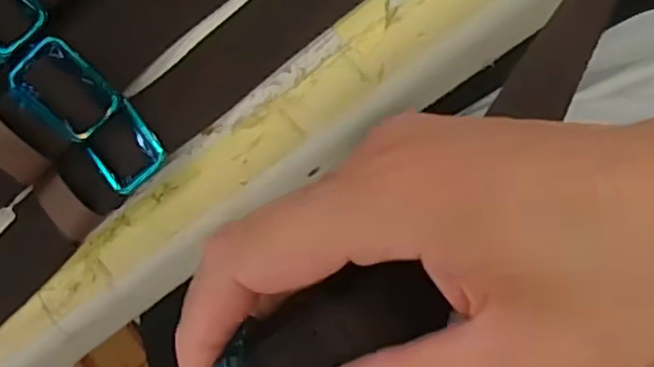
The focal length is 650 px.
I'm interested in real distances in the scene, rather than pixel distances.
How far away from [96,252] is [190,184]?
0.198 feet

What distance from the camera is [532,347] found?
6.12 inches

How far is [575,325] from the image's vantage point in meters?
0.156

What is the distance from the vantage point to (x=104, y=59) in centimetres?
28.8

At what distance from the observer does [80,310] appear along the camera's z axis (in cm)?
32.1

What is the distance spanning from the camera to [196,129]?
31.2 cm

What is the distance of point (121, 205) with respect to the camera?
1.010ft

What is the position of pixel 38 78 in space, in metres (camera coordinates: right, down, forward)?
(-0.126, -0.046, 0.271)

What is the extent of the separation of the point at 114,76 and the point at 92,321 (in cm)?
12.7

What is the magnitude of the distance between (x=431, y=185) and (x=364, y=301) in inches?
1.78

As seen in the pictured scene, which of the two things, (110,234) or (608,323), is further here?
(110,234)

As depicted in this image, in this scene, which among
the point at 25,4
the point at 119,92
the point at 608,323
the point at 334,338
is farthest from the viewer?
the point at 119,92

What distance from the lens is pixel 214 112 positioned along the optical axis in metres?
0.311

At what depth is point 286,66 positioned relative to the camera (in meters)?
0.303

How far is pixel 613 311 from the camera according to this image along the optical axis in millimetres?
157

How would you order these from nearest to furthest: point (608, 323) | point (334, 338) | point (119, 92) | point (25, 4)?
point (608, 323) < point (334, 338) < point (25, 4) < point (119, 92)

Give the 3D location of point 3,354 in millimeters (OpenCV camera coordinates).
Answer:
(-168, 89, 326)

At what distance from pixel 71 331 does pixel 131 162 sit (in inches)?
3.96

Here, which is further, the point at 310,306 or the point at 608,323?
the point at 310,306

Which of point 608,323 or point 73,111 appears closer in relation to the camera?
point 608,323

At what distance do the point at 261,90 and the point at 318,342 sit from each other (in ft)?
0.495

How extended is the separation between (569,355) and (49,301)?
0.846 feet

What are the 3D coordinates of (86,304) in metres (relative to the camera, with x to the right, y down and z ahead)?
(-0.122, 0.061, 0.320)
